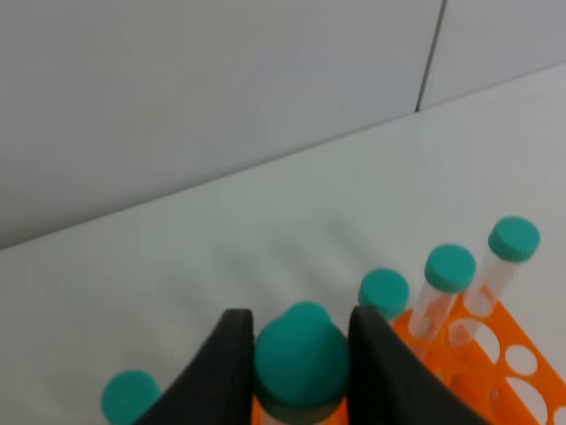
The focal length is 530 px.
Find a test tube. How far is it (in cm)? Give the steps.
Pixel: (300, 363)
Edges: (254, 363), (349, 363)
Size in pixels = 349 − 254 = 95 px
Physical size ≈ 1.9 cm
Distance from the camera = focal length × physical size ÷ size in pixels = 530 × 1.9 ÷ 95 = 10.6 cm
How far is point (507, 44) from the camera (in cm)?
47.2
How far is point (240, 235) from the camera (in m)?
0.387
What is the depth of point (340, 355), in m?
0.109
